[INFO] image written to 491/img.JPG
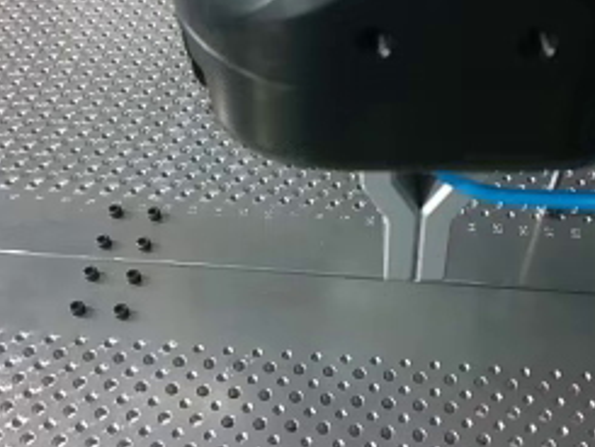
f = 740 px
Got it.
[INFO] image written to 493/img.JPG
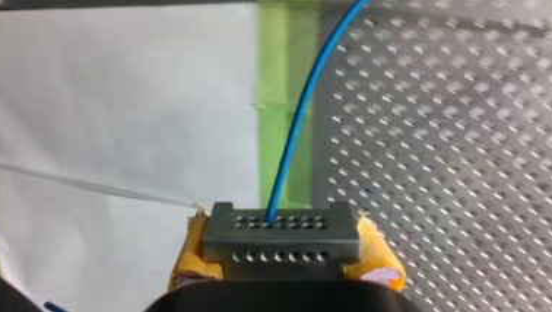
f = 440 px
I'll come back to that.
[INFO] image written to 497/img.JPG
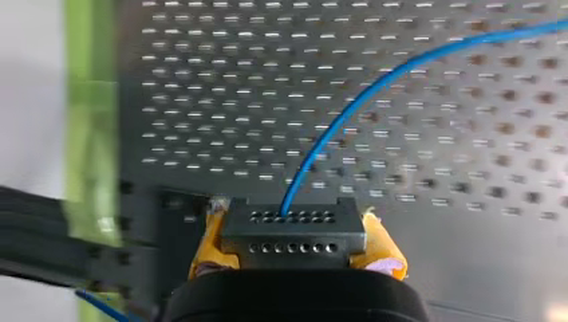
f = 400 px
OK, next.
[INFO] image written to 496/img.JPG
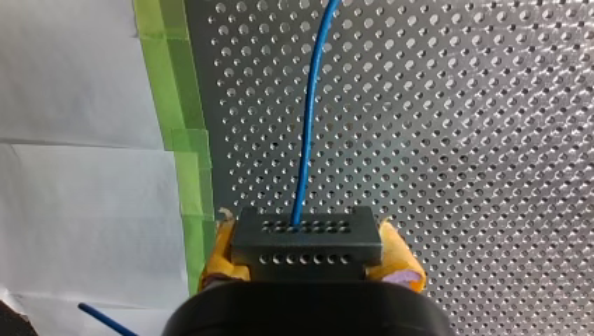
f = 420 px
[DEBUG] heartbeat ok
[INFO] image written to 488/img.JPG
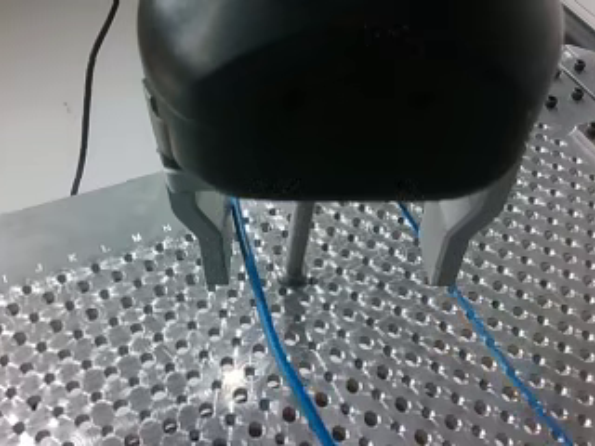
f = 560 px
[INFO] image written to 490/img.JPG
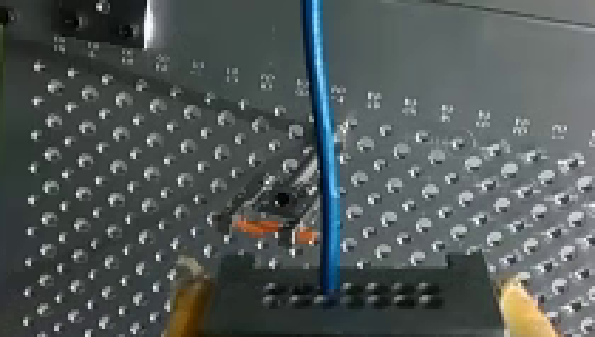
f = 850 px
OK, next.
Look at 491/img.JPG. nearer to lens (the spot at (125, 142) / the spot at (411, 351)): The spot at (411, 351).
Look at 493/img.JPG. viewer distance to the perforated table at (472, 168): 37.2cm.
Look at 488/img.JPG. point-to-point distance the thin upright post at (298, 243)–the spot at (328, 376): 7.8cm.
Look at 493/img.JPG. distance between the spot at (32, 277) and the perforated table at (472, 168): 55.6cm.
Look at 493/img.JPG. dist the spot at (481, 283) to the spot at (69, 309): 52.5cm.
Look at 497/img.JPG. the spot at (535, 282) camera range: 25.0cm.
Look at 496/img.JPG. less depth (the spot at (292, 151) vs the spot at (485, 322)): The spot at (292, 151).
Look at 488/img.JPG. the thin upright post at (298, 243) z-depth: 32.3cm.
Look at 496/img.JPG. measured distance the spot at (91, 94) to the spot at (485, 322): 54.1cm.
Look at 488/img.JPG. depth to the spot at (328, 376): 32.1cm.
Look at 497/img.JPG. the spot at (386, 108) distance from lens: 26.5cm.
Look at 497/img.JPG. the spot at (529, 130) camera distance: 24.2cm.
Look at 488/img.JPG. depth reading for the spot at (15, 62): 143.7cm.
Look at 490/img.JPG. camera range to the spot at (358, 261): 48.8cm.
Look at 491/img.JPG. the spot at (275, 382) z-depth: 48.6cm.
